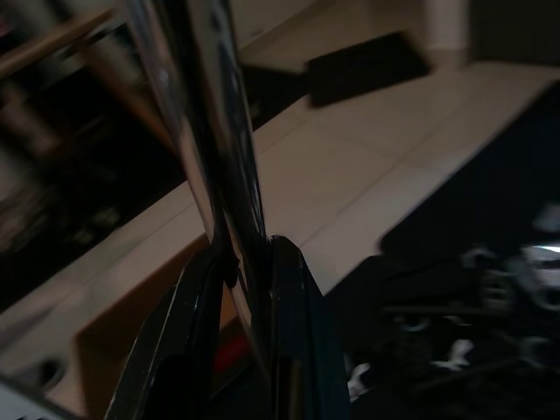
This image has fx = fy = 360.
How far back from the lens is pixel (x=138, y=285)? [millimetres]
Maybe 860 mm.
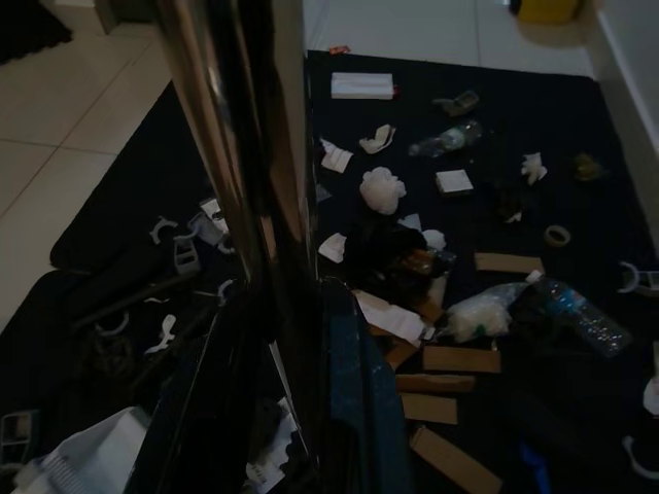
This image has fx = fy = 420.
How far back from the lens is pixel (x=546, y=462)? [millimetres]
Maybe 625 mm.
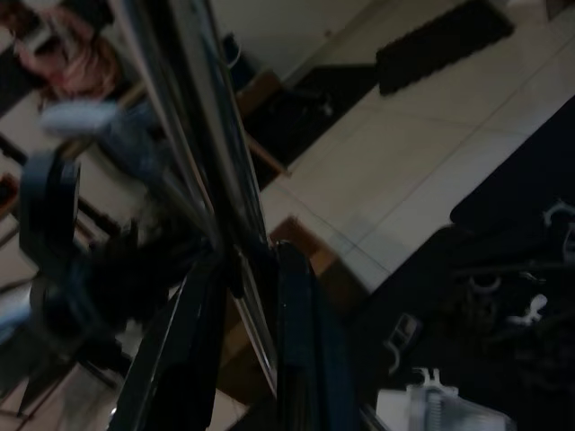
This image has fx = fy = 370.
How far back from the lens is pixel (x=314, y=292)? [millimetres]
Maybe 77 mm.
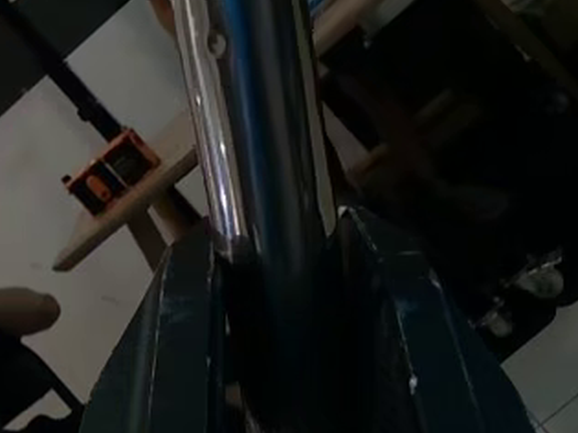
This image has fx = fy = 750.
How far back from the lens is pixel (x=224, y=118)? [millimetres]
Maybe 91 mm.
